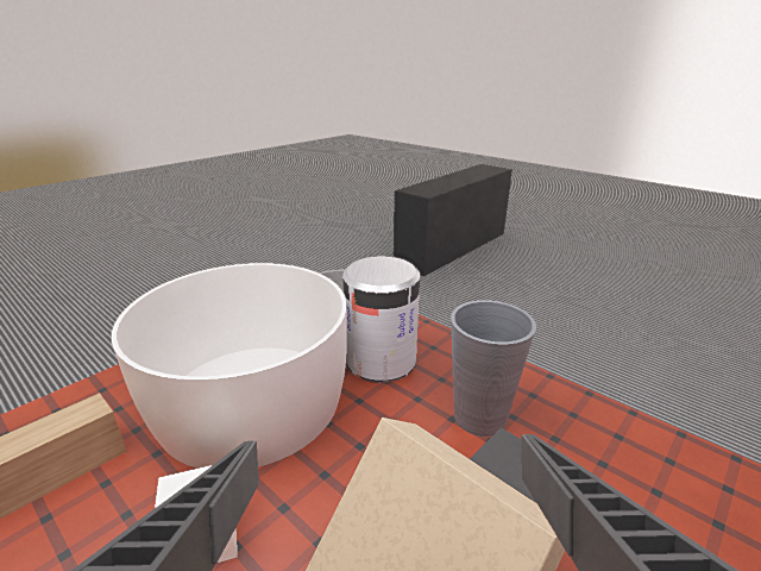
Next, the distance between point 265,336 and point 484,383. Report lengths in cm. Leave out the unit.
25.4
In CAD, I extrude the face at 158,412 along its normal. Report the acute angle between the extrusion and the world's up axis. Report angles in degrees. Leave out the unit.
87
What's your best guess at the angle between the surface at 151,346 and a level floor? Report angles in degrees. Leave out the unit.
85
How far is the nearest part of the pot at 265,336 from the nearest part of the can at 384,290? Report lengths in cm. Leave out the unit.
0.6
